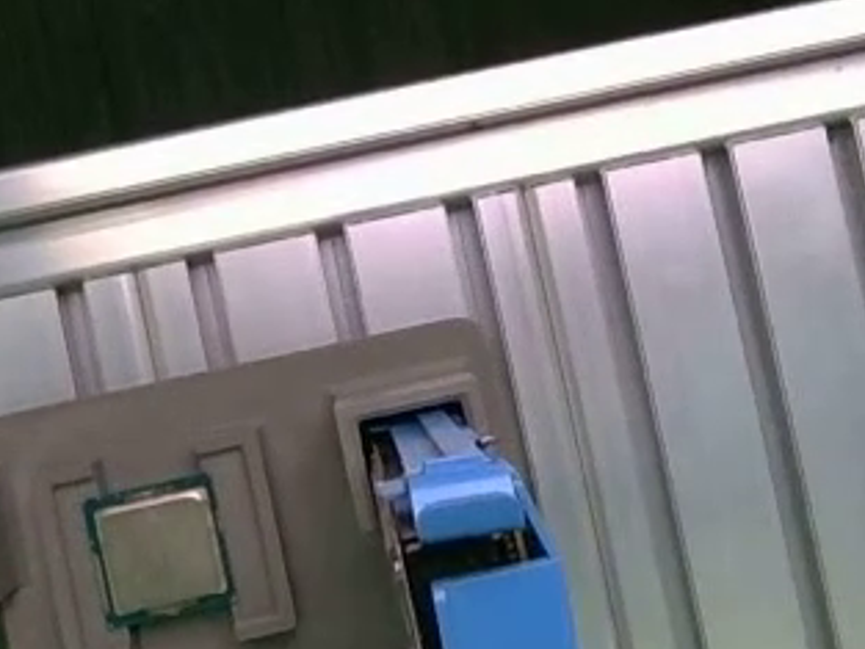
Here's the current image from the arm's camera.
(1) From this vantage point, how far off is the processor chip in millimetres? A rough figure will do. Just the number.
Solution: 300
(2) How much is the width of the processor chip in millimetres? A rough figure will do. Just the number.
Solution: 34
